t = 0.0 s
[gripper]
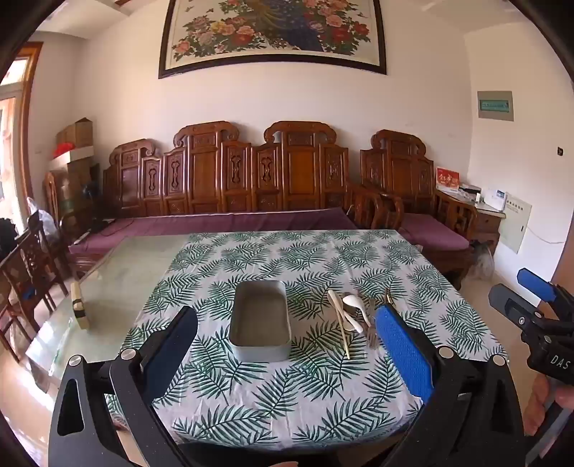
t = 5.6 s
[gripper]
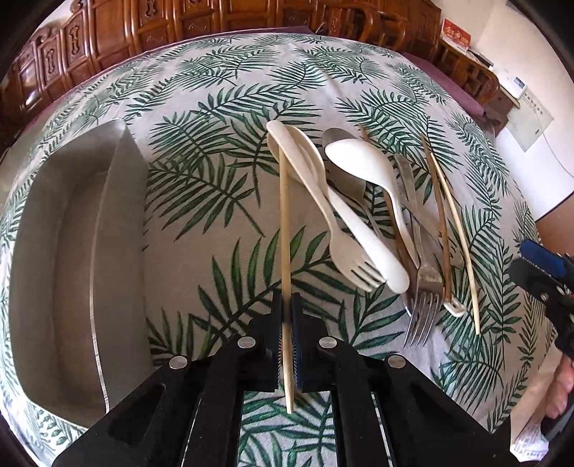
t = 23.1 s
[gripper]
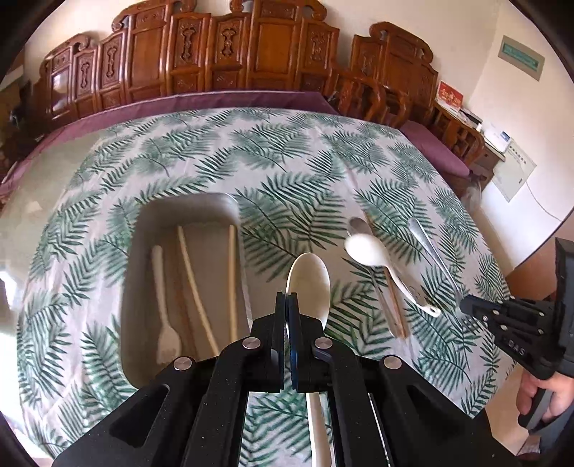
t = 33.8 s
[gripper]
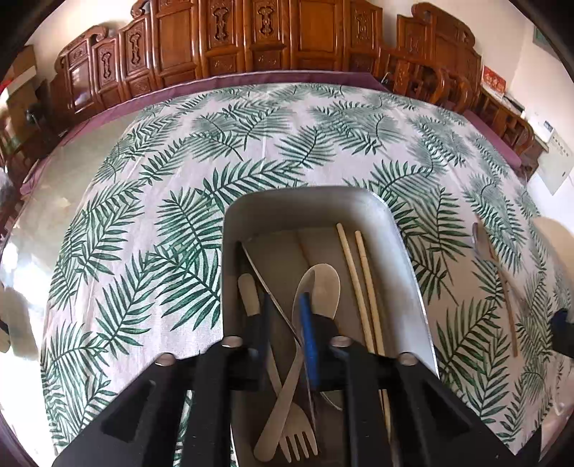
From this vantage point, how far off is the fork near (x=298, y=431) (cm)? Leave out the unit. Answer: 11
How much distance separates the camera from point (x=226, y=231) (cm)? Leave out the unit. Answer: 15
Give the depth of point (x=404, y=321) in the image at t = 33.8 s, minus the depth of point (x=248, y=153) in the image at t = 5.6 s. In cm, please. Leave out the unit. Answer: -4
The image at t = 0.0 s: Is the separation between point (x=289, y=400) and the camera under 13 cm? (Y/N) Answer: N
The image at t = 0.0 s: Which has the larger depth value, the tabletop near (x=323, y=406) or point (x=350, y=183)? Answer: point (x=350, y=183)
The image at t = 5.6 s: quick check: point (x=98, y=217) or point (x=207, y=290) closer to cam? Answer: point (x=98, y=217)
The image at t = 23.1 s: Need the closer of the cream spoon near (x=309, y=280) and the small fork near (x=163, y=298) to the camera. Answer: cream spoon
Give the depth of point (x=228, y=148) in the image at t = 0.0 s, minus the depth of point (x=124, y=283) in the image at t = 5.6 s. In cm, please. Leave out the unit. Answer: 135
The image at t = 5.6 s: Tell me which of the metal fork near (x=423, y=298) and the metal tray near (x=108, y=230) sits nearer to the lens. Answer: metal tray
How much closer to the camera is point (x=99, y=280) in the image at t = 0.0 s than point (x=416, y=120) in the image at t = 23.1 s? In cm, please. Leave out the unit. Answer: 59
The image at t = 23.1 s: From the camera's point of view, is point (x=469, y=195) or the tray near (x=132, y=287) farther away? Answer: point (x=469, y=195)
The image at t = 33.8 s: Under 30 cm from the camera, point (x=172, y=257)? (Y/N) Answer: Y
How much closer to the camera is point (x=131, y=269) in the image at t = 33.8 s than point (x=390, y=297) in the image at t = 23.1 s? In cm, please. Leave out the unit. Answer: 8
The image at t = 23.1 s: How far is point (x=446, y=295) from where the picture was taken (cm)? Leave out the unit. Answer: 28
